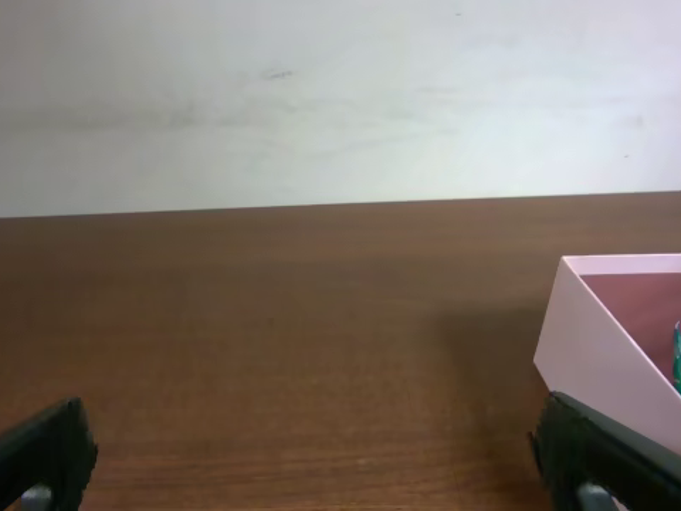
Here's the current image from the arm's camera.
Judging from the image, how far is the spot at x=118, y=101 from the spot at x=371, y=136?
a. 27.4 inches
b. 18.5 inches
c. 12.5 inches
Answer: c
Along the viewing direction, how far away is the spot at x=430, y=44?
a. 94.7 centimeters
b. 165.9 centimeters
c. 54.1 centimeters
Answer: c
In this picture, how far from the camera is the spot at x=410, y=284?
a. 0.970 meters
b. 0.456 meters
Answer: b
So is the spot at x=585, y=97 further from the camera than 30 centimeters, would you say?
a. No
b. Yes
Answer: b
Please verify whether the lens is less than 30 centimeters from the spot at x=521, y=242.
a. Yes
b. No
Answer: b
